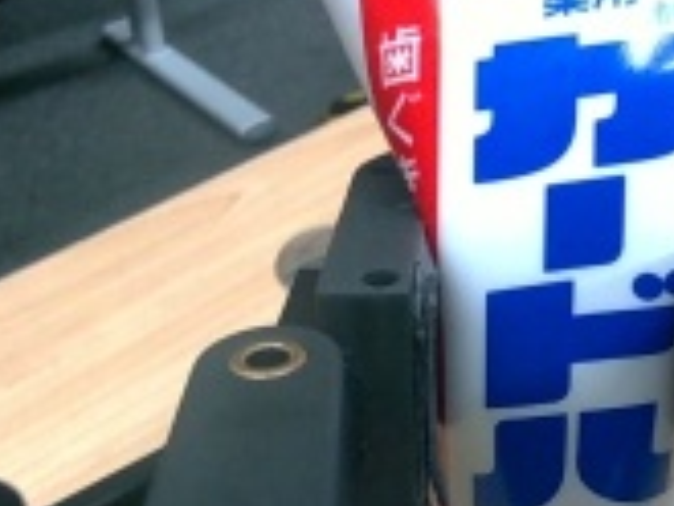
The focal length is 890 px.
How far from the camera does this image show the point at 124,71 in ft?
5.388

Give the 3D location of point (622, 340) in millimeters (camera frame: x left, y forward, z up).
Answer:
(-30, 89, -9)

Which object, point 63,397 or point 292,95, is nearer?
point 63,397

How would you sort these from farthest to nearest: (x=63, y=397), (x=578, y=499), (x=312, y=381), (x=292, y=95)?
(x=292, y=95) > (x=63, y=397) > (x=578, y=499) > (x=312, y=381)

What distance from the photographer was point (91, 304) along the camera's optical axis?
37.1cm

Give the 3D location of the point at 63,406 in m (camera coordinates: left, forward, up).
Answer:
(0.094, 0.334, -0.054)

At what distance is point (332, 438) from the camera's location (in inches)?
2.61

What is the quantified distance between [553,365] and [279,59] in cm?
163.0

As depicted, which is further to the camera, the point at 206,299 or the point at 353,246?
the point at 206,299

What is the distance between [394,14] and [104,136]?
4.822ft

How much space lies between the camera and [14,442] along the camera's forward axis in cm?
32.3

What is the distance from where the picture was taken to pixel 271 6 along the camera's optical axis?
72.15 inches

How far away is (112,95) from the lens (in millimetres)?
1583

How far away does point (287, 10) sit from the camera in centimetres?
182.1

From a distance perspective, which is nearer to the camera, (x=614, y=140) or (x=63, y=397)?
(x=614, y=140)

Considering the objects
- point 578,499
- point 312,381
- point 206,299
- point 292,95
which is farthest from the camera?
point 292,95

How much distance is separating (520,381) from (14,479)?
0.259 m

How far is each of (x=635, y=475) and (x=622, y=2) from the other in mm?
51

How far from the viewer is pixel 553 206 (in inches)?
3.33

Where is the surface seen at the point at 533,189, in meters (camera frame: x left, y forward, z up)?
(-0.019, 0.084, 0.006)

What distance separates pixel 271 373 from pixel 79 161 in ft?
4.699

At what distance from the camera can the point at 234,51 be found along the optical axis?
5.563 feet
